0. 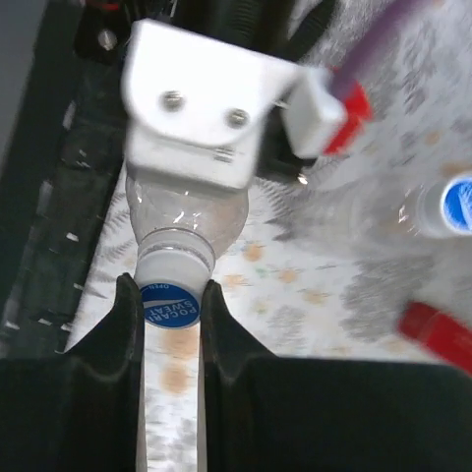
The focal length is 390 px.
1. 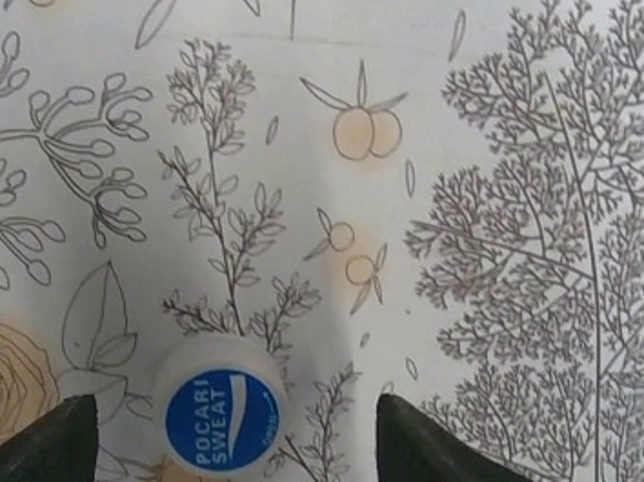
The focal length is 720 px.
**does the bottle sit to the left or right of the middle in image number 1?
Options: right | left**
left

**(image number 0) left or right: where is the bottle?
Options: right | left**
right

